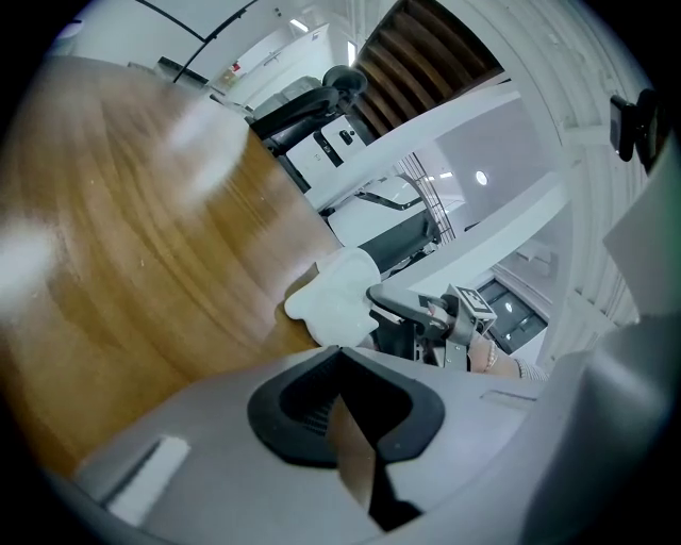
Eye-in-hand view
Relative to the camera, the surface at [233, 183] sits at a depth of 0.6ft.
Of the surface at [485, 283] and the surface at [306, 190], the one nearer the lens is the surface at [306, 190].
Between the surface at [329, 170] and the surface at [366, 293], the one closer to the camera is the surface at [366, 293].
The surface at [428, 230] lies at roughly 3.9ft from the camera.
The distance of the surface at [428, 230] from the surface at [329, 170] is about 3.6ft.
